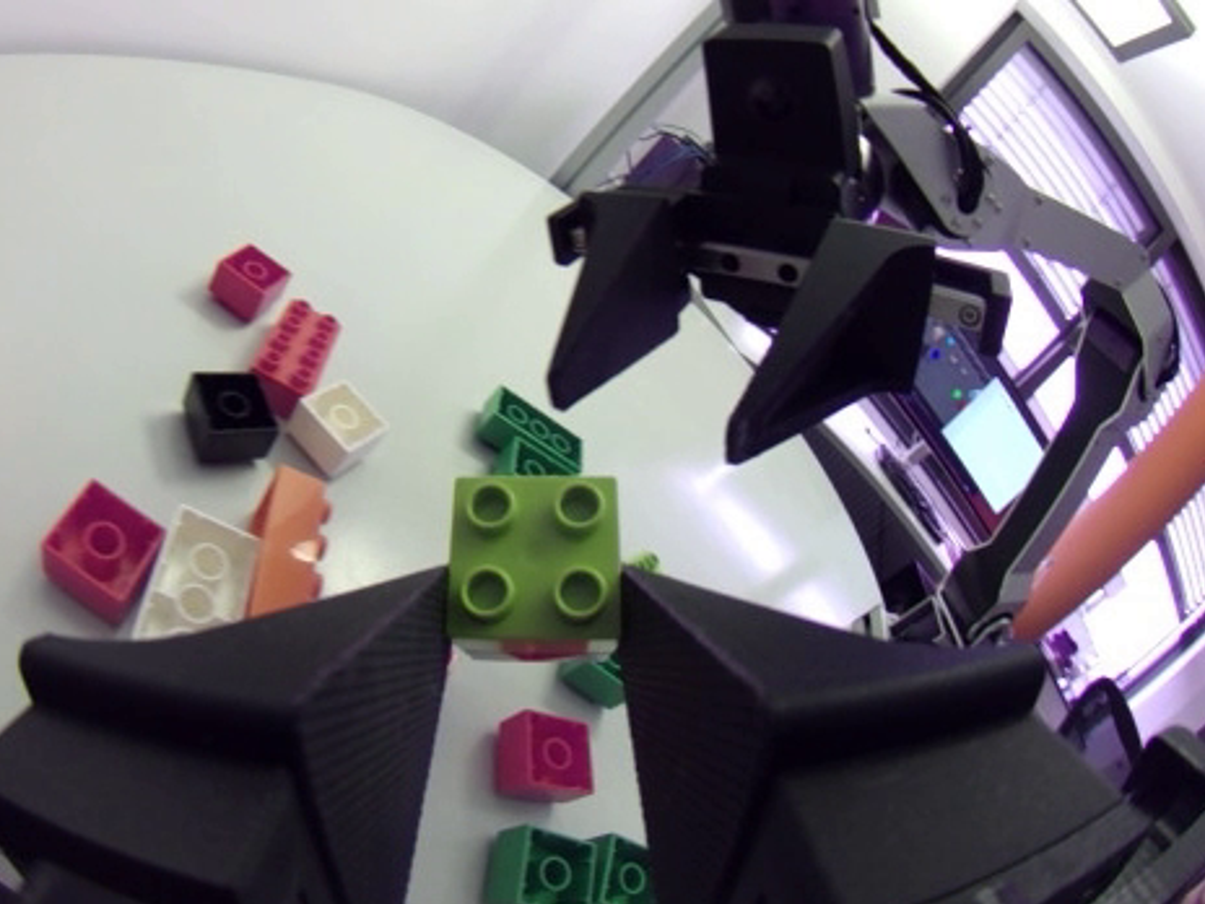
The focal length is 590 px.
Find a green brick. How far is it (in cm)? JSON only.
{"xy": [536, 523], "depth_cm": 11.0}
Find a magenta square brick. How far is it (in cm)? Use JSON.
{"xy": [541, 770], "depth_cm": 19.3}
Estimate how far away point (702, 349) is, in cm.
81.9
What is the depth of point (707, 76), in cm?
15.8
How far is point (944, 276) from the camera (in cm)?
13.8
